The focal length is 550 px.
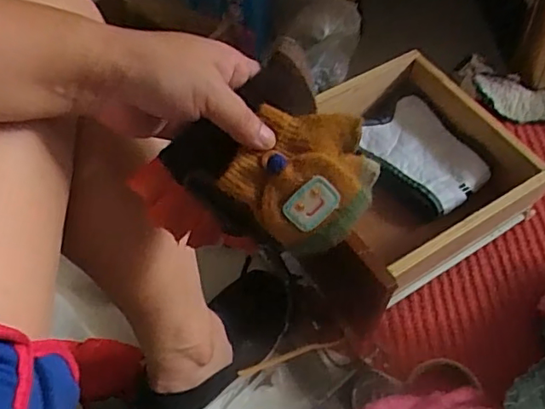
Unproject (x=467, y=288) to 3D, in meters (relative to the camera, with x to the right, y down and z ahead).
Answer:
(0.247, 0.106, 0.701)

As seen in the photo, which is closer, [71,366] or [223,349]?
[71,366]

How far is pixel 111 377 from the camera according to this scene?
25.54 inches

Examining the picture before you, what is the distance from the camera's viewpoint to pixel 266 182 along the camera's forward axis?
34.1 centimetres

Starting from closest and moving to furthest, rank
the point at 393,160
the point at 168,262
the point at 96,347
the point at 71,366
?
the point at 71,366 < the point at 168,262 < the point at 96,347 < the point at 393,160

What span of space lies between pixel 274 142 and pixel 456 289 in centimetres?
44.5

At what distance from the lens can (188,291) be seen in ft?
1.637

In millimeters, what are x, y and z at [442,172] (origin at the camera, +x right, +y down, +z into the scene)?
(226, -43, 736)

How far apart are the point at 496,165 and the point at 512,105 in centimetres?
16.2

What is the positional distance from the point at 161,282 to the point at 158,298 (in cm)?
2.0

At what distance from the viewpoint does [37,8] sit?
11.39 inches

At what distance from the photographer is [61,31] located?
0.945ft

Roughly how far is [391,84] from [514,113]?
0.213 meters

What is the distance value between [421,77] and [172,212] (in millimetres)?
540

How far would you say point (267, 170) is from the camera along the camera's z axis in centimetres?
34.1

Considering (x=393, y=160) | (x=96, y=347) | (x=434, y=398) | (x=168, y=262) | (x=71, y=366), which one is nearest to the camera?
(x=71, y=366)

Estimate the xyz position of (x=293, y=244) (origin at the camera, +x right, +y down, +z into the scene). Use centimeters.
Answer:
(1.3, 2.5, 35.3)

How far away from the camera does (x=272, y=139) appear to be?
34.7 centimetres

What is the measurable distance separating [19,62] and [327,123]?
17.7 cm

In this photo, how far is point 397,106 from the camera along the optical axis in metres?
0.805

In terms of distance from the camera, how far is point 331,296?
0.703 meters

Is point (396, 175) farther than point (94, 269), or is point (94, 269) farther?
point (396, 175)
